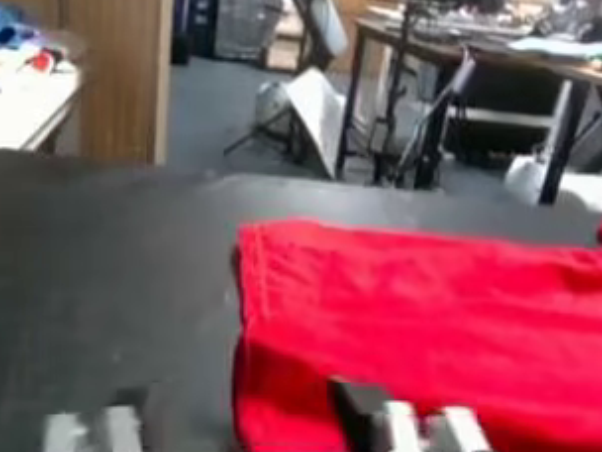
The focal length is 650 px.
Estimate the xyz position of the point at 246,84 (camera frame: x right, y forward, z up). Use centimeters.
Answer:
(-44.3, 516.4, 111.5)

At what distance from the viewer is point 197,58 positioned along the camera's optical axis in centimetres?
609.8

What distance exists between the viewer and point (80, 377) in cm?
28.5

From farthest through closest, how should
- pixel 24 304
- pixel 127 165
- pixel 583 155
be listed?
pixel 583 155
pixel 127 165
pixel 24 304

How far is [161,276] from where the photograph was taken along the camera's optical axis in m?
0.386

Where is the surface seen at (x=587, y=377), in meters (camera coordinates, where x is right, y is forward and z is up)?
(0.142, 0.342, -0.076)

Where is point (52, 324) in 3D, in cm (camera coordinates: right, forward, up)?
(-12.7, 32.0, -5.0)

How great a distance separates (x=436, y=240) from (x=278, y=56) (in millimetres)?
5656

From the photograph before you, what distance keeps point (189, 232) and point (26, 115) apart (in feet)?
1.264

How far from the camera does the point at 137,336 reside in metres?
0.324

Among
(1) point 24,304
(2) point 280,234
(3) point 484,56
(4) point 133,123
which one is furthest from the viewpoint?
(3) point 484,56

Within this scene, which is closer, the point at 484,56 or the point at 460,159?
the point at 484,56

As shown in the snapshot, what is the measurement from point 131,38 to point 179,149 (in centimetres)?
245.0

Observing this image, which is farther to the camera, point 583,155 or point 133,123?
point 583,155

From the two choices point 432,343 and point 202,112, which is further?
point 202,112

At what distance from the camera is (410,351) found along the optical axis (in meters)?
0.339

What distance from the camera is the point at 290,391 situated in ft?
0.916

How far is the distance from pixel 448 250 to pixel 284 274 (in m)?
0.128

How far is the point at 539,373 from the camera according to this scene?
33.9cm

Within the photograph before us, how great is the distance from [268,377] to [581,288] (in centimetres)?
26.9

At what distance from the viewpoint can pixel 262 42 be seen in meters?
6.017

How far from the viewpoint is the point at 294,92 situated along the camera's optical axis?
3.211 metres

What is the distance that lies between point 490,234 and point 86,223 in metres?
0.315
